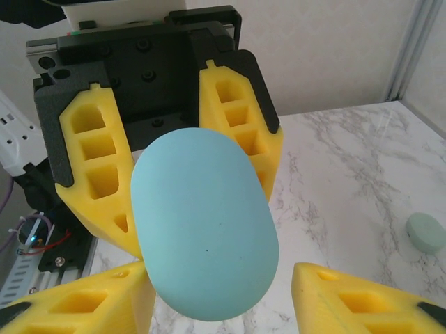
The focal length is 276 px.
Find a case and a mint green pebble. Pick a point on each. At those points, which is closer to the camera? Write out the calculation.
Case: at (201, 222), depth ≈ 7.8 cm
Mint green pebble: at (426, 231), depth ≈ 39.5 cm
Compare the depths: 7.8 < 39.5
Closer to the camera: case
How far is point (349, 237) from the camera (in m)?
0.426
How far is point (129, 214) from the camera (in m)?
0.091
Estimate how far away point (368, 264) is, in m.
0.391
